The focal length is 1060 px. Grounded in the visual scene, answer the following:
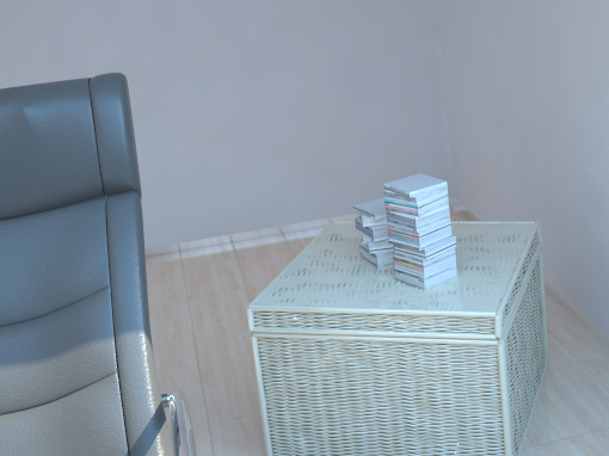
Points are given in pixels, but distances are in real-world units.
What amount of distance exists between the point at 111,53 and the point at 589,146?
91.9 inches

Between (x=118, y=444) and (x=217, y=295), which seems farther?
(x=217, y=295)

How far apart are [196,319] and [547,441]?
170 centimetres

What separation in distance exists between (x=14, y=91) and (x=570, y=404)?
6.25ft

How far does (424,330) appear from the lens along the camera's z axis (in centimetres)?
289

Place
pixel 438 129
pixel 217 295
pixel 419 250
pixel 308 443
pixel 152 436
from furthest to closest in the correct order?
pixel 438 129 → pixel 217 295 → pixel 308 443 → pixel 419 250 → pixel 152 436

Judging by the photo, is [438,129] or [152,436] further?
[438,129]

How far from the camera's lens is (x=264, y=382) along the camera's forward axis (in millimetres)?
3154

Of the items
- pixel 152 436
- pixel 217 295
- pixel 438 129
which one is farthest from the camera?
pixel 438 129

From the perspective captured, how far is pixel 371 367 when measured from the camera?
118 inches

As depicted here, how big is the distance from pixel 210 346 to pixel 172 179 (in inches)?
48.3

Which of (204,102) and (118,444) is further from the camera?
(204,102)

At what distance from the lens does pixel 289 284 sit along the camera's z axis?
319 centimetres

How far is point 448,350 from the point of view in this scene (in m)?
2.88

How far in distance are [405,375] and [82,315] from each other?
956 mm

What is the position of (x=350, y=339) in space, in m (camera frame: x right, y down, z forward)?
(0.13, 0.31, 2.98)

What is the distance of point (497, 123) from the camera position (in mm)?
4427

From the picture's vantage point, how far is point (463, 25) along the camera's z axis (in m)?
4.66

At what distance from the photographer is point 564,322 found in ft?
12.7

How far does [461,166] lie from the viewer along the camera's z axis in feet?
16.7

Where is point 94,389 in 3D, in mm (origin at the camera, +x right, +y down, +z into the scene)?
(-459, 354, 2410)

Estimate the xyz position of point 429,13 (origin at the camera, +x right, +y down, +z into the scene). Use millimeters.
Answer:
(600, -1033, 5028)

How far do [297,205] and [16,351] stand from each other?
112 inches
